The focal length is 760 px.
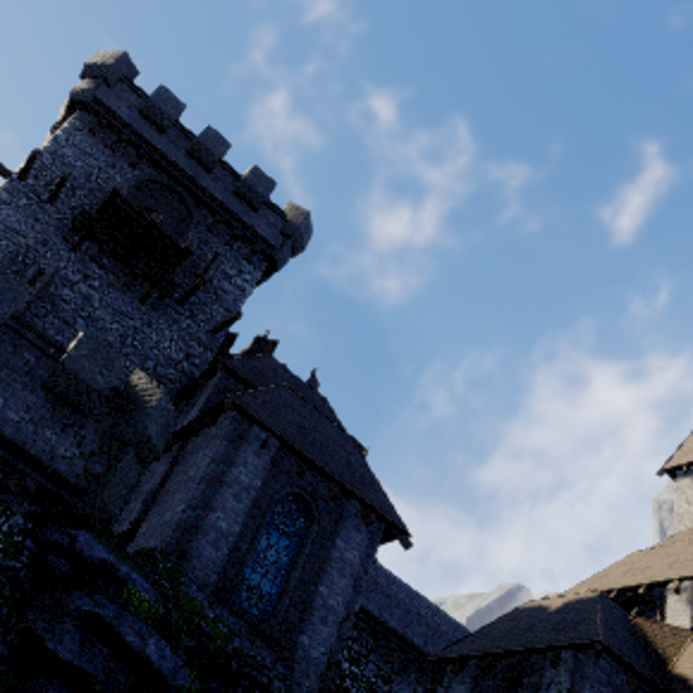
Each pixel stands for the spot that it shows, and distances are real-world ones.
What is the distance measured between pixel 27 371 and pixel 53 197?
10979 mm

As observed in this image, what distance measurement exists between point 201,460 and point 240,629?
15.6 ft

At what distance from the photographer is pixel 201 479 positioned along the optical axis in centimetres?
2024

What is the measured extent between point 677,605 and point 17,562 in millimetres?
23306

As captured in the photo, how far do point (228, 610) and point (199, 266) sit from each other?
14.9m

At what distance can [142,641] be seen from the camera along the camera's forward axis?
52.3ft

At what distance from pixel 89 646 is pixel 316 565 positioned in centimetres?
741

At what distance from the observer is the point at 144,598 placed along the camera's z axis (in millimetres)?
16940

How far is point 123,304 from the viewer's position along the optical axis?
90.0 ft

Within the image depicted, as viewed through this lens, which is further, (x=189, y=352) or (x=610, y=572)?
(x=610, y=572)

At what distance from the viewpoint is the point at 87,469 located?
1803 centimetres

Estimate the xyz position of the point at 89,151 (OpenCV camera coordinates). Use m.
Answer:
(-10.16, -7.61, 29.15)

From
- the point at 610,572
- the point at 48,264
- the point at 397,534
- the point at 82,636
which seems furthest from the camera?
the point at 610,572

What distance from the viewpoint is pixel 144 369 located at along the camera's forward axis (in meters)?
26.9

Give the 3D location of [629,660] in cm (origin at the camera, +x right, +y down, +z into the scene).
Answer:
(802, 907, 2285)

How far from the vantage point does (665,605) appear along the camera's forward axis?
29635 mm

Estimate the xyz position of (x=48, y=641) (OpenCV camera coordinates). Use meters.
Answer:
(-6.26, 6.16, 15.39)

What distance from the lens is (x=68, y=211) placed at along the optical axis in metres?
27.5

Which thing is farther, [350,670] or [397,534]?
[350,670]

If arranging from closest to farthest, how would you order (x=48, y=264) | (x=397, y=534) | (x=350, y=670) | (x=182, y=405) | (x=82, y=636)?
(x=82, y=636)
(x=397, y=534)
(x=48, y=264)
(x=182, y=405)
(x=350, y=670)

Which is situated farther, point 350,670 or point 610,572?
point 350,670

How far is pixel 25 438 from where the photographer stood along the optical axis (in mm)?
17369

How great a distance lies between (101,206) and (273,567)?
14.1 m
